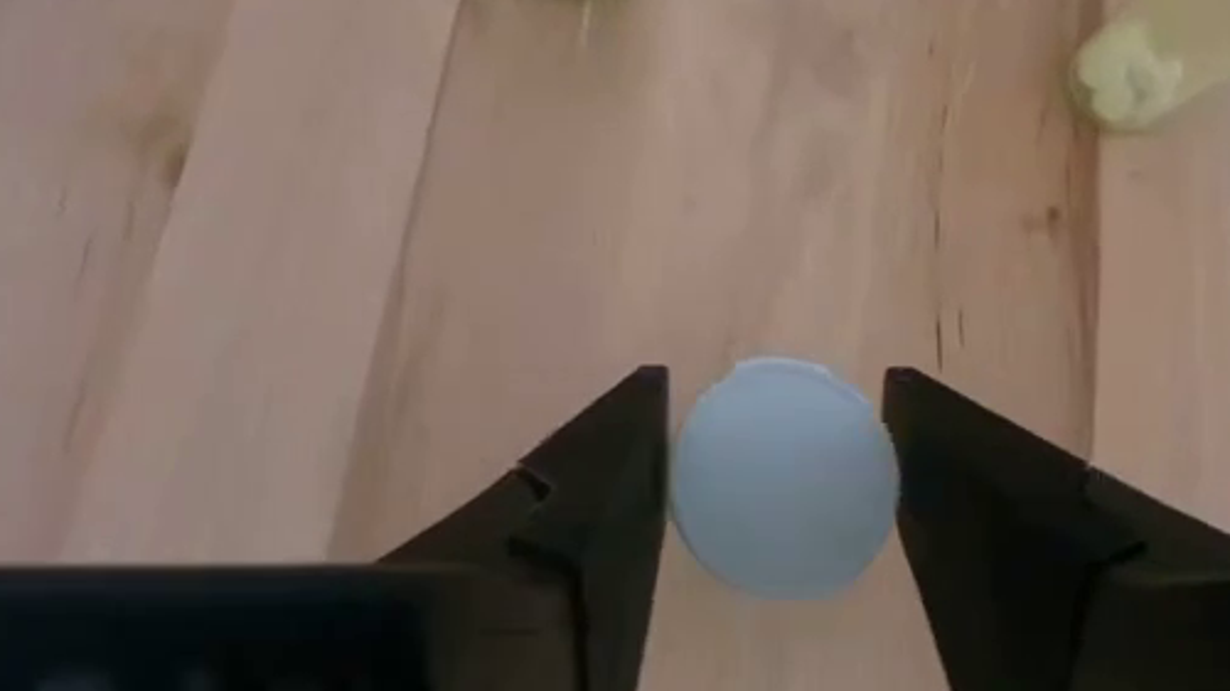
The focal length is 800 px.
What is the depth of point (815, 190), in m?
0.17
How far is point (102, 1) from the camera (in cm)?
17.5
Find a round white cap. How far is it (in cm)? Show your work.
Position in the image: (783, 480)
Edge pixels: (784, 357), (784, 598)
Apparent span = 598 − 357 = 241 px
Real span ≈ 2.6 cm
Depth = focal length × real span / apparent span = 800 × 2.6 / 241 = 8.6 cm
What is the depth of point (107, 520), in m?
0.15
